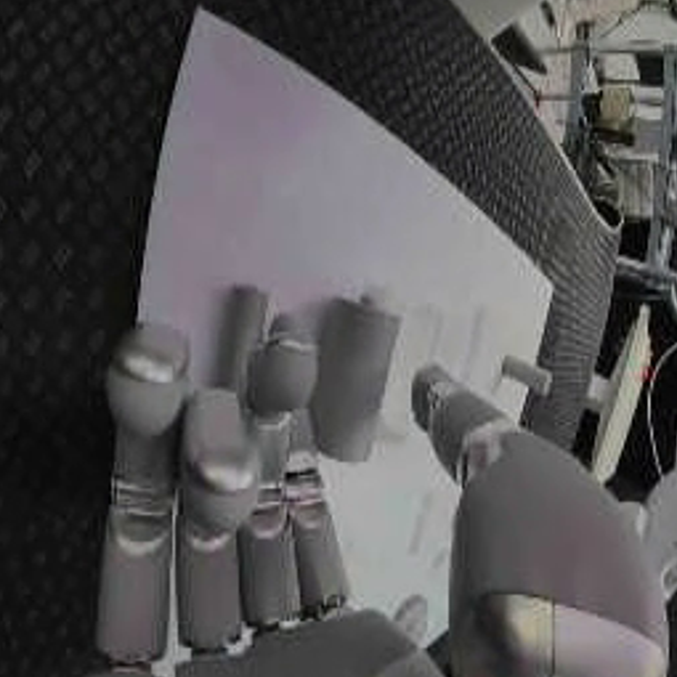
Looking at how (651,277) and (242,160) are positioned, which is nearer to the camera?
(242,160)

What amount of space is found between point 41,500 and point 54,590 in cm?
3.8

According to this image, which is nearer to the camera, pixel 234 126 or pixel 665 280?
pixel 234 126

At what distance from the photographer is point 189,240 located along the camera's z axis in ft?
0.415

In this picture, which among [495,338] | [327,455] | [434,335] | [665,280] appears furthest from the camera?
[665,280]

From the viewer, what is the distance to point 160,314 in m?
0.124

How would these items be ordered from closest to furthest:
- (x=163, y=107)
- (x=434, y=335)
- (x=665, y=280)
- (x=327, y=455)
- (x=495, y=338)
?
(x=163, y=107) → (x=327, y=455) → (x=434, y=335) → (x=495, y=338) → (x=665, y=280)

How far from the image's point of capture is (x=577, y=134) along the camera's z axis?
0.982m

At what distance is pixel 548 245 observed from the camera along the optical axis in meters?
0.333

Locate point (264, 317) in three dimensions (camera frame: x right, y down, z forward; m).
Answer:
(-0.028, -0.007, 0.136)

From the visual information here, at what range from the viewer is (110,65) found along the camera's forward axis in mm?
101

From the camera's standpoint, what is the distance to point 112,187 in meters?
0.111

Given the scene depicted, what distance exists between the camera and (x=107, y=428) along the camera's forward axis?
12.3 centimetres

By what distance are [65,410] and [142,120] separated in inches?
3.53

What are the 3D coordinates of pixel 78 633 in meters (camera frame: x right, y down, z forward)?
(-0.128, 0.106, 0.118)

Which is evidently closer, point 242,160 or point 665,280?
point 242,160

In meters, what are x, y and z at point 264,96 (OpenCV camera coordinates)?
(-0.030, -0.079, 0.133)

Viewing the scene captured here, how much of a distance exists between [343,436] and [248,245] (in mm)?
77

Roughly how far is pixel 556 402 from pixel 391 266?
1.352ft

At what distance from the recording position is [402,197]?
18.8 cm

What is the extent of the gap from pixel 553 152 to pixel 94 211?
0.377 m

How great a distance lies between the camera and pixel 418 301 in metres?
0.212
